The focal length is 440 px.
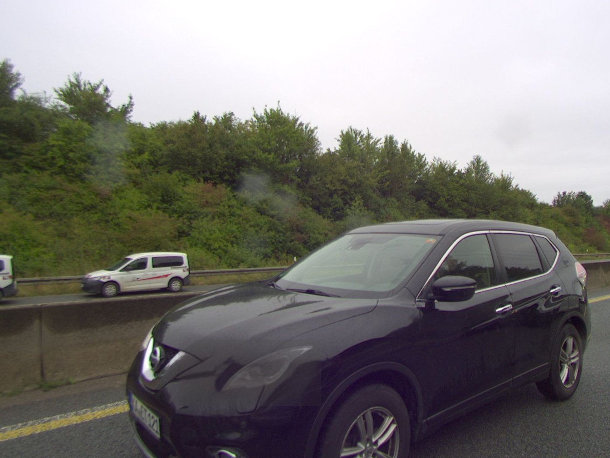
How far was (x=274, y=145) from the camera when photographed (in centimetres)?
4084

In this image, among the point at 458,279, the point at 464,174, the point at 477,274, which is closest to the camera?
the point at 458,279

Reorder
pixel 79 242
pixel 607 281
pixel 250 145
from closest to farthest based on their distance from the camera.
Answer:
pixel 607 281 → pixel 79 242 → pixel 250 145

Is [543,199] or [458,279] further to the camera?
[543,199]

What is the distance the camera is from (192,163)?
118 ft

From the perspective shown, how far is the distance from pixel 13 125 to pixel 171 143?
9836 mm

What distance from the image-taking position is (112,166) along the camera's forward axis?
32.5 metres

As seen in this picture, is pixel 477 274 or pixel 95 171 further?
pixel 95 171

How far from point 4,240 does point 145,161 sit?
39.1 feet

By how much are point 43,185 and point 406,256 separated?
30.5 m

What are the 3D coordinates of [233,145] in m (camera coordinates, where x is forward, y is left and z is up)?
(35.19, 5.48, 6.28)

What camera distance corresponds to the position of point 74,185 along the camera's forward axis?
1162 inches

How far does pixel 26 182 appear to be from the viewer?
95.1 feet

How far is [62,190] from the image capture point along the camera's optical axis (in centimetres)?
3010

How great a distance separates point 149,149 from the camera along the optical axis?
111ft

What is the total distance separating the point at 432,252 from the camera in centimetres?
313

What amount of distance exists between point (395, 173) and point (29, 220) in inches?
1334

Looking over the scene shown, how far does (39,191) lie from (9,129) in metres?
6.27

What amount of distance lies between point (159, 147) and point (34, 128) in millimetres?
7840

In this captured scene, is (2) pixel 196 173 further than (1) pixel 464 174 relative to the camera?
No

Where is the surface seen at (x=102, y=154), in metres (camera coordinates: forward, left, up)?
(31.64, 13.77, 4.92)

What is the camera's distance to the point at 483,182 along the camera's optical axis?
5478 cm

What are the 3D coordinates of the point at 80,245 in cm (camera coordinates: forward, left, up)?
(2493, 1206, -87)
